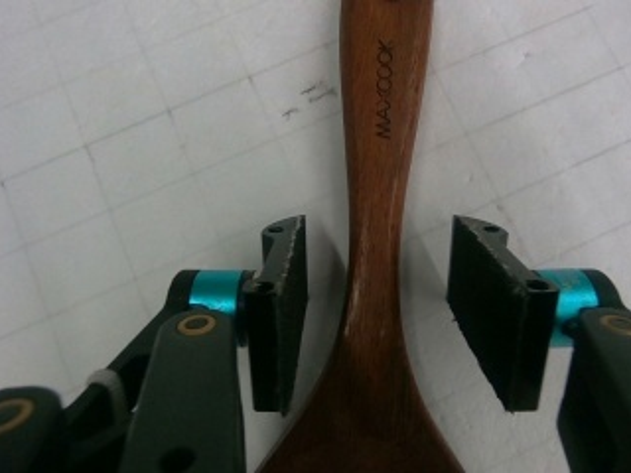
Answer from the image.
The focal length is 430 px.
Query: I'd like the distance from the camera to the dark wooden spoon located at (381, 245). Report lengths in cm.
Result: 9 cm
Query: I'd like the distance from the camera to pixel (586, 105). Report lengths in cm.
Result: 11 cm
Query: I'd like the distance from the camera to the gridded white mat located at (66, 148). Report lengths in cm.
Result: 12 cm
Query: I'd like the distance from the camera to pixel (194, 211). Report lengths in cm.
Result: 11 cm
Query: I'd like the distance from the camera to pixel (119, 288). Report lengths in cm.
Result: 11 cm
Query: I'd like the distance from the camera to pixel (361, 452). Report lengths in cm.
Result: 8 cm
